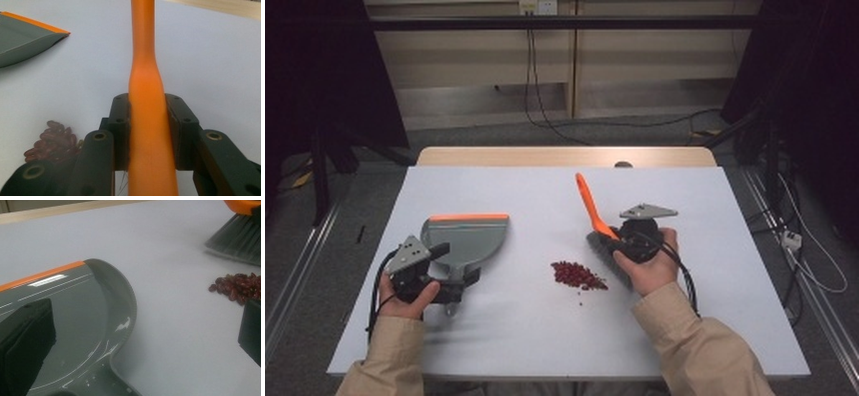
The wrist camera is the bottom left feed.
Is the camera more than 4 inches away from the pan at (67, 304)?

Yes

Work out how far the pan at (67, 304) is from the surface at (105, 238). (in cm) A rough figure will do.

15 centimeters

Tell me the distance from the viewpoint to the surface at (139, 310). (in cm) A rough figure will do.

21 centimeters

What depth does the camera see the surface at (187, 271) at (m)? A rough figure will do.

0.28 meters

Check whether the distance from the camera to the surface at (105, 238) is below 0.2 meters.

No

